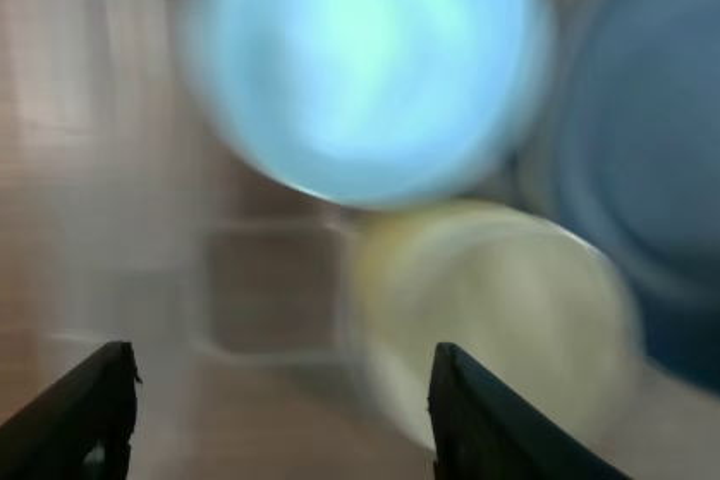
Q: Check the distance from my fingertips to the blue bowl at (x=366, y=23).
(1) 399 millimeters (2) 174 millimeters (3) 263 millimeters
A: 2
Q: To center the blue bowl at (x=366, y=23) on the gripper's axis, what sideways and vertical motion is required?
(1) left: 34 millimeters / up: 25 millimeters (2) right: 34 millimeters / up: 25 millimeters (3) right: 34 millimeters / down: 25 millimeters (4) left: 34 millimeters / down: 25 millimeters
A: 2
